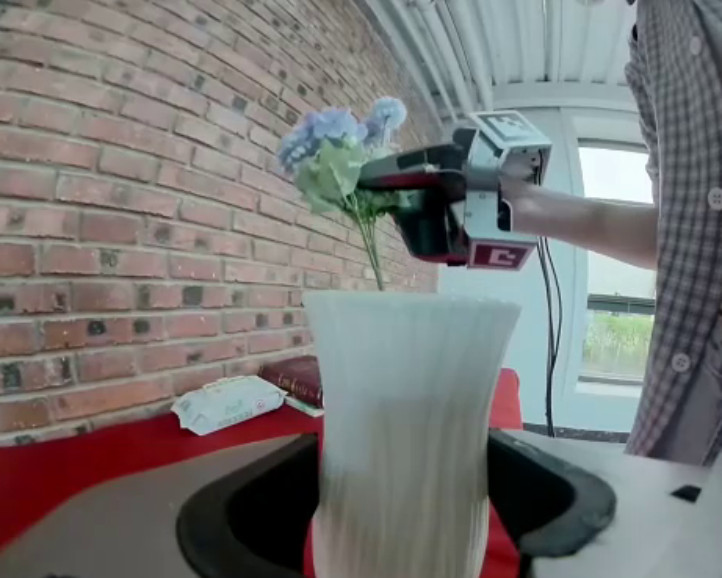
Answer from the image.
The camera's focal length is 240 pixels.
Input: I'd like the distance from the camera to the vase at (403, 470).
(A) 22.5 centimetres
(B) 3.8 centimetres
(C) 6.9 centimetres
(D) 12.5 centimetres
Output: C
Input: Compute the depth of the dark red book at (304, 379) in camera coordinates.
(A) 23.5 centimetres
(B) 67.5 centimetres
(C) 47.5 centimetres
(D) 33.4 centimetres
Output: C
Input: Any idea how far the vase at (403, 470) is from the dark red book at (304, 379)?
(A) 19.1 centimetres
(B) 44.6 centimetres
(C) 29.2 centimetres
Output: B
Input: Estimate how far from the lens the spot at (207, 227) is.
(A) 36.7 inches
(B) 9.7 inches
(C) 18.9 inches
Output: C
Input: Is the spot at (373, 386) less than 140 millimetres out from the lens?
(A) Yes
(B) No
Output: A
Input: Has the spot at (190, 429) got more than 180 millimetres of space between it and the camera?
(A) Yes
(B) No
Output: A
